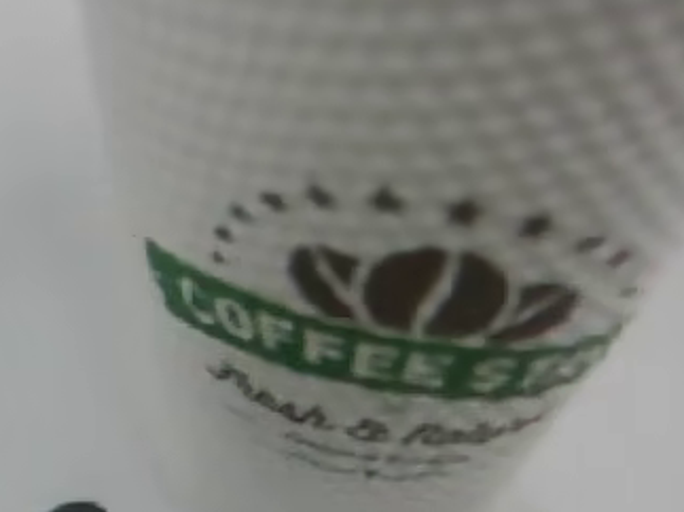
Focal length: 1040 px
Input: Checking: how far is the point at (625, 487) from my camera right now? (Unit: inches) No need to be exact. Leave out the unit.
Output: 7
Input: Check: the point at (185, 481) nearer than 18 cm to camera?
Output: yes
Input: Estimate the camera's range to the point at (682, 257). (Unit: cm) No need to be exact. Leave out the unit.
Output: 21
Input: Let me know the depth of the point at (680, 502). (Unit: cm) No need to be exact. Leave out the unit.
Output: 17
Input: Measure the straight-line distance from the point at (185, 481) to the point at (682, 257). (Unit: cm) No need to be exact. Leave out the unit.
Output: 12
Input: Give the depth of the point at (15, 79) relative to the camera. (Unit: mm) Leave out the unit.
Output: 221
